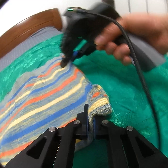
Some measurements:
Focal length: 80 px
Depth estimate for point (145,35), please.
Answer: Roughly 3.0 inches
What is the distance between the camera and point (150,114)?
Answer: Roughly 3.4 inches
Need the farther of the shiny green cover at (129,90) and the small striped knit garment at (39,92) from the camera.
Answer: The small striped knit garment
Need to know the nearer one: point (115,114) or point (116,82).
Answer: Point (115,114)
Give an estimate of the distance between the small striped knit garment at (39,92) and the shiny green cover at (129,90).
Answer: Roughly 7.4 inches
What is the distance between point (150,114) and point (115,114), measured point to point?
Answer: Roughly 2.4 inches
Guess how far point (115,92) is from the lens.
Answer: Roughly 5.2 inches
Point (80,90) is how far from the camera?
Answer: Roughly 5.6 inches
